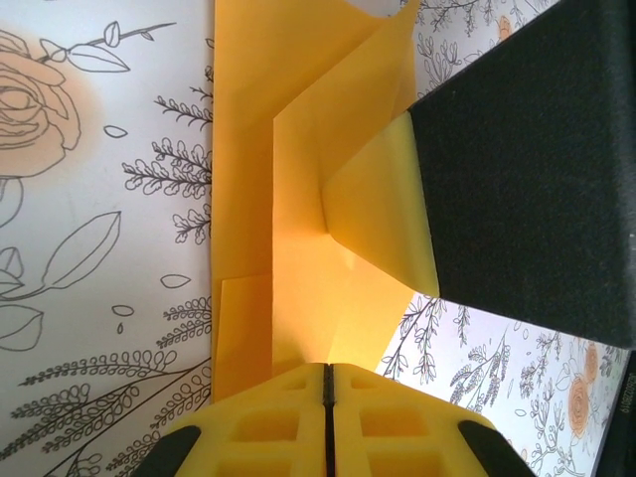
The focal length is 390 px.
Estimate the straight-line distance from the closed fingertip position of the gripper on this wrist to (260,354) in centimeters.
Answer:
2.3

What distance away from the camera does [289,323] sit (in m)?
0.105

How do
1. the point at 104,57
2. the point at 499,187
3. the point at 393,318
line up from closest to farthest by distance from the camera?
the point at 499,187
the point at 104,57
the point at 393,318

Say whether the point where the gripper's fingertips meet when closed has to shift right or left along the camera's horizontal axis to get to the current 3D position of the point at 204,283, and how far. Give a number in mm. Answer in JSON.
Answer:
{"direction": "left", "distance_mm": 32}

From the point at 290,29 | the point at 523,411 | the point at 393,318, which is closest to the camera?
the point at 290,29

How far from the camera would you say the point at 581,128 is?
0.186 ft

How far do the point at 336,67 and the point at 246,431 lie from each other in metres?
0.108

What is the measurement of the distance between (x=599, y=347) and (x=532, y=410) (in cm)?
13.2

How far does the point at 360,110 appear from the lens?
13.2 centimetres

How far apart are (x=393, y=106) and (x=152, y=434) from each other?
0.132 m

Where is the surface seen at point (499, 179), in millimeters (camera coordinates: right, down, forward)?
(30, -10, 65)

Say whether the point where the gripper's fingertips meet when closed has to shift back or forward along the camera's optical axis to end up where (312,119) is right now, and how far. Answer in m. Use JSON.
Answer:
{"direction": "forward", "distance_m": 0.021}

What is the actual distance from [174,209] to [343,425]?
0.208 feet

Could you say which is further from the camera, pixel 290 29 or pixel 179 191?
pixel 290 29

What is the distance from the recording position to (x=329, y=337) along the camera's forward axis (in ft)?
0.387

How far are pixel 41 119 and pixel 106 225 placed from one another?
24 mm

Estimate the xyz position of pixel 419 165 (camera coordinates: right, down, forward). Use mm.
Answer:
(18, -14, 73)

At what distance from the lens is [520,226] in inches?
2.54

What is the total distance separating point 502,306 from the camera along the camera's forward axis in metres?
0.070

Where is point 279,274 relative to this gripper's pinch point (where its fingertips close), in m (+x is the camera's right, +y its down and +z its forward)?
(-0.013, -0.025, 0.010)

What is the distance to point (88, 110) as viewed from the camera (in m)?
0.084

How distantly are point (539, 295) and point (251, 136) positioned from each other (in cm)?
8.2

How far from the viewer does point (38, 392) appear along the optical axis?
2.97 inches

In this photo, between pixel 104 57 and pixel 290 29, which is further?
pixel 290 29

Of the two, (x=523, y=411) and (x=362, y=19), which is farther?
(x=523, y=411)

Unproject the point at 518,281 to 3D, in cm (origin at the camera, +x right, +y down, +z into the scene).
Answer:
(3.4, 0.7, 6.7)

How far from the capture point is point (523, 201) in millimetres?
63
